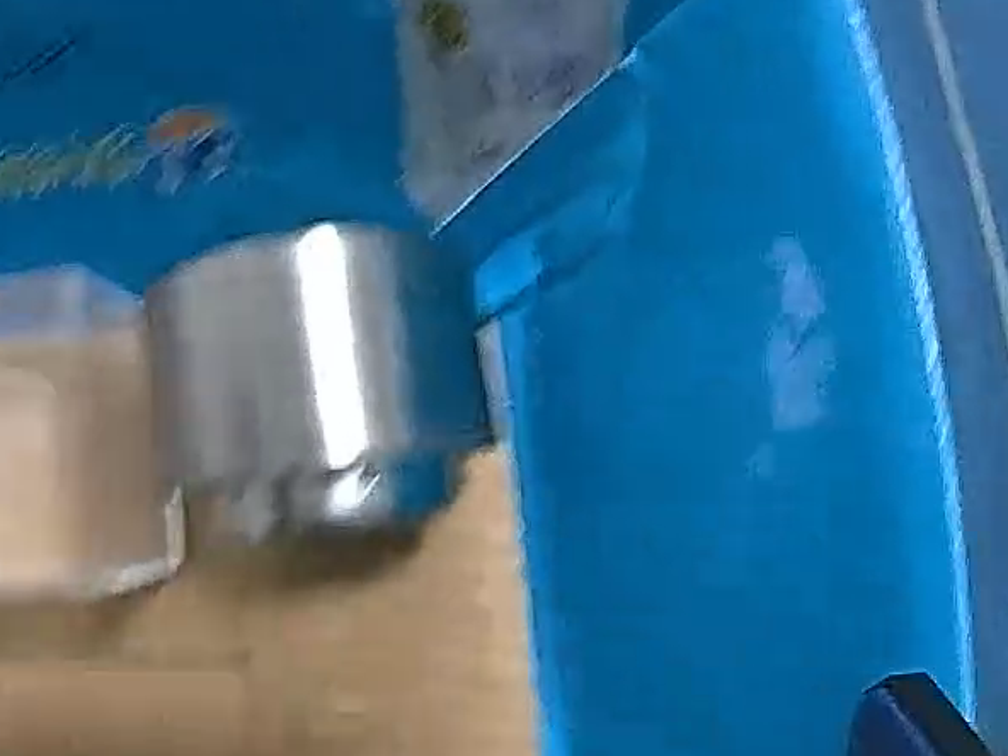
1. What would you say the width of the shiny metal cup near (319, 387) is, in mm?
approximately 63 mm
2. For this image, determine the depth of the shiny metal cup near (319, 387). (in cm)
approximately 19.0 cm
